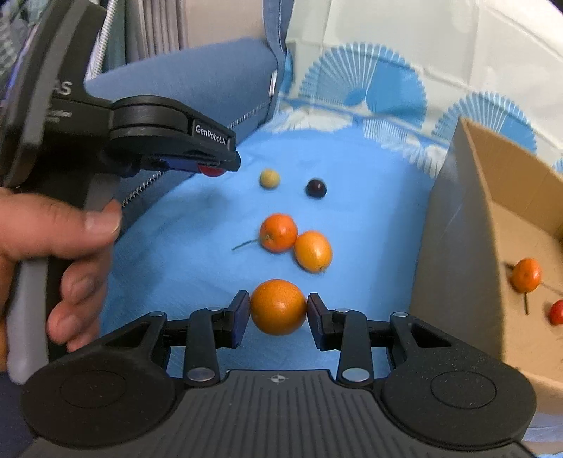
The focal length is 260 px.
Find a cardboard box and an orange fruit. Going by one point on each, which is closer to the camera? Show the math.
Cardboard box: at (501, 226), depth ~ 27.0 cm
Orange fruit: at (278, 304), depth ~ 12.7 cm
Compare the depths: 12.7 < 27.0
Closer: orange fruit
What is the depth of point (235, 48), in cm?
41.1
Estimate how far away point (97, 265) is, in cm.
11.1
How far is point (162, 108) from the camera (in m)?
0.095
